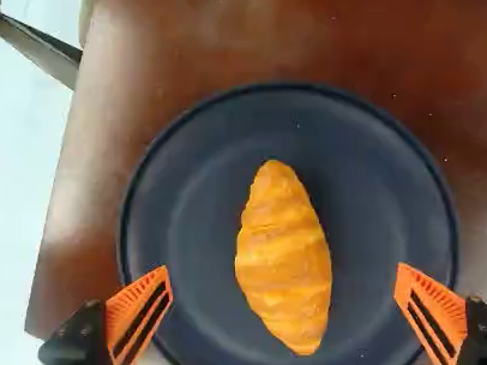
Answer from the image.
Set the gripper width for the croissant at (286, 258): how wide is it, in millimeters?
64 millimeters

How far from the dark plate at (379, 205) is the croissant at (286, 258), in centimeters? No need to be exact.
8 centimeters

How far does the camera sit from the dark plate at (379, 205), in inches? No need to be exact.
8 inches

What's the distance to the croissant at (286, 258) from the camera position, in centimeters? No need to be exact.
18 centimeters

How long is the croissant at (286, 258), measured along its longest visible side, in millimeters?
128 millimeters

